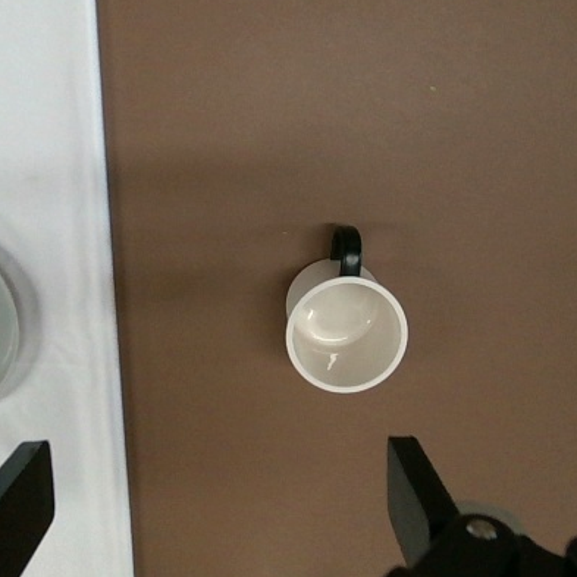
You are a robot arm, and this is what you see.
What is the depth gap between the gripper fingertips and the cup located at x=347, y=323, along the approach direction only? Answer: 35.5 cm.
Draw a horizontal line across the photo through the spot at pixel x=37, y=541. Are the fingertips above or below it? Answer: Above.
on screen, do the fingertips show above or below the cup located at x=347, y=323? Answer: Below.
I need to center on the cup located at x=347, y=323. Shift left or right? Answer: Right.
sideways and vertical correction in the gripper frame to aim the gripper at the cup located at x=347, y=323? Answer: Right by 9.7 cm; down by 5.7 cm.
